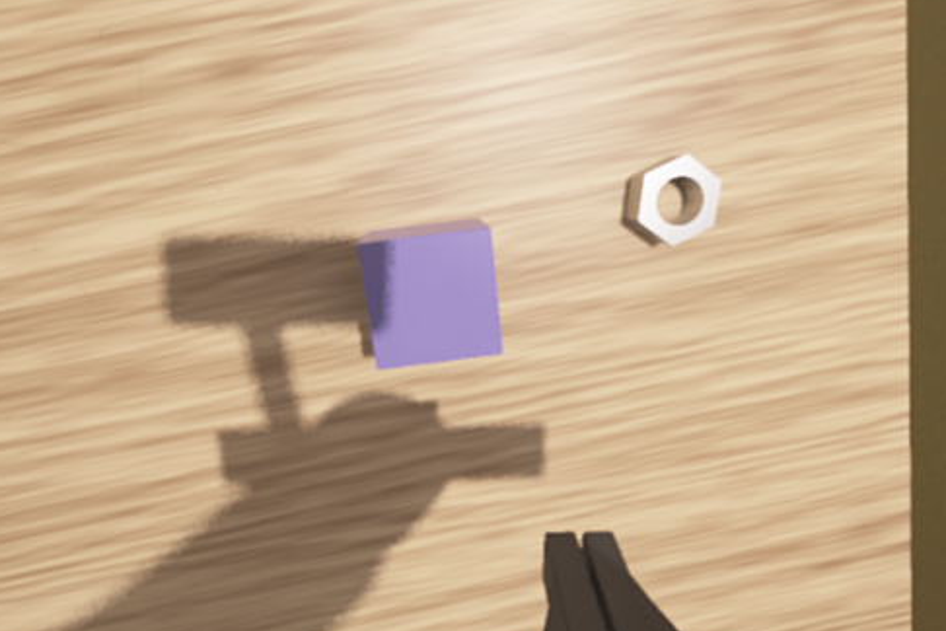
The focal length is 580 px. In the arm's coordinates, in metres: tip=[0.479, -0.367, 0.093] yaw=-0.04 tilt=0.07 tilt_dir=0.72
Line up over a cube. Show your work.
Cube: pixel (431, 293)
Spot straight below the gripper: (487, 336)
Gap right in the picture ≈ -0.027 m
Gap up in the picture ≈ 0.031 m
Picture right, in the arm's axes = (cos(yaw), sin(yaw)) = (cos(-0.04), sin(-0.04)) = (0.999, -0.040)
Picture up, in the arm's axes = (-sin(yaw), cos(yaw)) = (0.040, 0.999)
Move = gap right × picture right + gap up × picture up = -0.027 × (0.999, -0.040) + 0.031 × (0.040, 0.999) = (-0.026, 0.032) m
Target = tip + move = (0.479, -0.367) + (-0.026, 0.032) = (0.453, -0.335) m
Distance to move = √((-0.026)² + 0.032²) = 0.041 m
Lined up before the move (within 0.02 m)? 0.041 ≥ 0.02, so no
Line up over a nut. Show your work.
Nut: pixel (693, 207)
Spot straight below the gripper: (487, 336)
Gap right in the picture ≈ 0.087 m
Gap up in the picture ≈ 0.059 m
Picture right, in the arm's axes = (cos(yaw), sin(yaw)) = (cos(-0.04), sin(-0.04)) = (0.999, -0.040)
Picture up, in the arm's axes = (-sin(yaw), cos(yaw)) = (0.040, 0.999)
Move = gap right × picture right + gap up × picture up = 0.087 × (0.999, -0.040) + 0.059 × (0.040, 0.999) = (0.089, 0.055) m
Target = tip + move = (0.479, -0.367) + (0.089, 0.055) = (0.568, -0.312) m
Distance to move = √(0.089² + 0.055²) = 0.105 m
Lined up before the move (within 0.02 m)? 0.105 ≥ 0.02, so no
